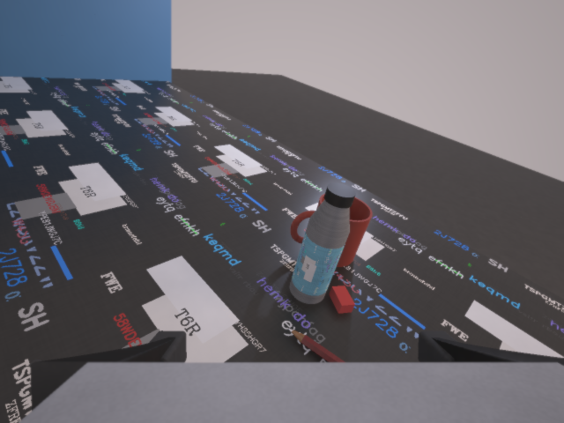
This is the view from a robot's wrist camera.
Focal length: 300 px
In terms of depth, which comes first from the camera: the bottle at (322,244) or the spot at (439,266)? The bottle at (322,244).
Is the block at (342,300) farther from the camera than the pencil at (315,347), or is it the other way around? The block.
How far away from the viewer does the spot at (433,202) sit? 232.9 centimetres.
distance from camera to the spot at (12,88)? 77.2 centimetres.
How much depth separates the spot at (450,309) from the spot at (438,226)? 160.1 centimetres.
Length of the straight line joining the block at (342,300) and the bottle at (322,244)? 9.0 centimetres.
Could you check which is nearer to the camera, the spot at (139,157) or the spot at (144,258)? The spot at (144,258).
